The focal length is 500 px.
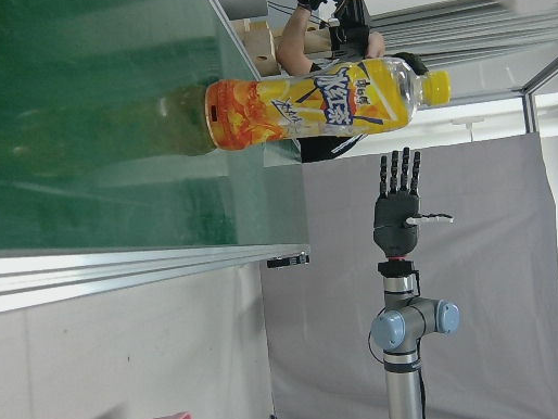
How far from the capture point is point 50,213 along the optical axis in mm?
199

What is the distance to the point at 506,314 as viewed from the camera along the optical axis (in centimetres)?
150.7

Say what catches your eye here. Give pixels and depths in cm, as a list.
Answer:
- bottle [322, 108]: 44.5 cm

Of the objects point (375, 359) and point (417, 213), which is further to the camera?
point (375, 359)

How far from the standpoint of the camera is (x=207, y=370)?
1003mm

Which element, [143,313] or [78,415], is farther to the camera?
[143,313]

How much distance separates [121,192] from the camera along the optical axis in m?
0.262

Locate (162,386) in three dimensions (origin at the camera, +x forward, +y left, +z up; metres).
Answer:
(0.787, 0.180, -0.275)

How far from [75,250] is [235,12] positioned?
1.478 meters

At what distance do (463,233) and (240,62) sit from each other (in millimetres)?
1127

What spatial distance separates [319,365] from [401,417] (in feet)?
1.690

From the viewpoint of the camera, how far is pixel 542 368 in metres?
1.483

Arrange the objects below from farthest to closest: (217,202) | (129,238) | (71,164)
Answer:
1. (217,202)
2. (129,238)
3. (71,164)

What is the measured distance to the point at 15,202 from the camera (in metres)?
0.179

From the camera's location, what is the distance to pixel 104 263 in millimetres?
234

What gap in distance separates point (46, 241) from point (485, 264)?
4.997ft

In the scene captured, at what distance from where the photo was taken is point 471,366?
1511 mm

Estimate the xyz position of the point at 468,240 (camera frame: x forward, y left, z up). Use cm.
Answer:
(153.5, -58.9, -9.6)
